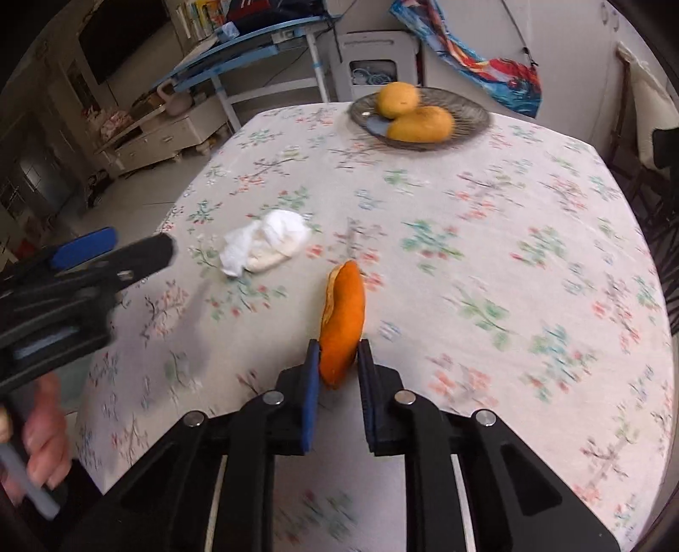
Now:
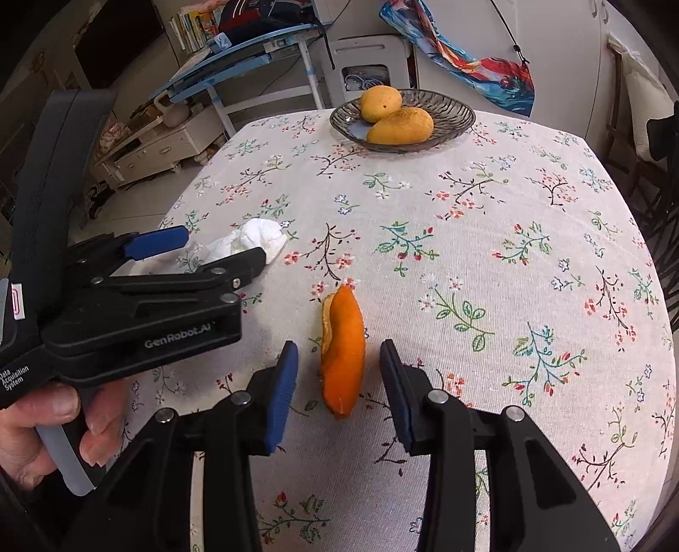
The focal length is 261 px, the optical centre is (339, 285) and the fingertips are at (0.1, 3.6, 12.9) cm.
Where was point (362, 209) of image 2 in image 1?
[384, 205]
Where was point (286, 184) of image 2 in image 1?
[304, 176]
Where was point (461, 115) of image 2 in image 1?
[477, 116]
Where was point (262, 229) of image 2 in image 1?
[285, 221]
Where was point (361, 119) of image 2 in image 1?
[378, 114]
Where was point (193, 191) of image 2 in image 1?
[204, 180]
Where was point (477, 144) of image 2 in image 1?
[494, 146]
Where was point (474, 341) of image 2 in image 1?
[497, 339]
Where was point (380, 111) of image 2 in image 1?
[398, 108]
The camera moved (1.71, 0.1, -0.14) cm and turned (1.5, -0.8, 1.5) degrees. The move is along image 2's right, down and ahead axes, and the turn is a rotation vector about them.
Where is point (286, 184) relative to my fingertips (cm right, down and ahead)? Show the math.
Same point in image 1: (304, 176)
Lens distortion: too large to triangulate
Depth by eye ≈ 21.2 cm
Right of the camera ≈ -4.7 cm
Down from the camera ≈ -8.7 cm
From the fingertips = (right, down, depth) - fingertips = (-4.7, -8.7, 21.2) - (0.1, 3.6, 12.9) = (-4.8, -12.3, 8.3) cm
Between the fingers? no
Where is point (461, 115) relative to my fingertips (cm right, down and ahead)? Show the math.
Same point in image 1: (477, 116)
Lens distortion: too large to triangulate
Depth by eye ≈ 21.2 cm
Right of the camera ≈ 12.9 cm
Down from the camera ≈ -18.0 cm
From the fingertips = (right, down, depth) - fingertips = (12.9, -18.0, 21.2) - (0.1, 3.6, 12.9) = (12.8, -21.6, 8.3) cm
Between the fingers? no
